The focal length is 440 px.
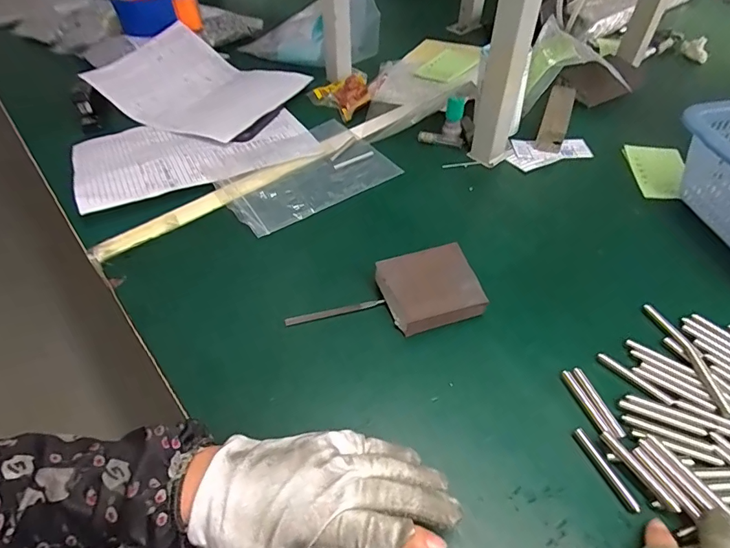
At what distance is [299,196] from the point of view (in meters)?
0.507

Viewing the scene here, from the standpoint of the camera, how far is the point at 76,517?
26.1cm

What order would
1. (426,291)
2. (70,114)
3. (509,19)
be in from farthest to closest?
(70,114)
(509,19)
(426,291)

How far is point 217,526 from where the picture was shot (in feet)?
0.841

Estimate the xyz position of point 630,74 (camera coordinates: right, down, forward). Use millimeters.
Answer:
(383, -288, 652)

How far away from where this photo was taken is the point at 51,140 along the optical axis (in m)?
0.991

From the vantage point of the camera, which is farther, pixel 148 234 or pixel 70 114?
pixel 70 114

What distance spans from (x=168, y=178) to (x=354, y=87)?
299mm

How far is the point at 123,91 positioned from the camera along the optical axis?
0.681 m

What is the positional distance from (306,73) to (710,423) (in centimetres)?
69.3

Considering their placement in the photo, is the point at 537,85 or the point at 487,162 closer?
the point at 487,162

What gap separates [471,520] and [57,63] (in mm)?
1050

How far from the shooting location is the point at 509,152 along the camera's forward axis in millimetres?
578

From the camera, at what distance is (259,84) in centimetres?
71.5

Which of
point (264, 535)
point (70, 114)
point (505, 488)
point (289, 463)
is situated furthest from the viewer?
point (70, 114)

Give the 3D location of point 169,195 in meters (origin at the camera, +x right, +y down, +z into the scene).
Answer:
(-0.226, -0.090, 0.505)

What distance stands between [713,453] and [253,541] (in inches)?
12.51

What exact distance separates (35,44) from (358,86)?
717 millimetres

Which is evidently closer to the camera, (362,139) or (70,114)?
(362,139)

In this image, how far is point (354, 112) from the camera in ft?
2.105

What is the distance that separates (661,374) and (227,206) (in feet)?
1.484

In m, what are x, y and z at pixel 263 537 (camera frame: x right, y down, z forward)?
(-0.057, 0.148, 0.247)

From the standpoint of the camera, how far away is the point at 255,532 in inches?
9.83
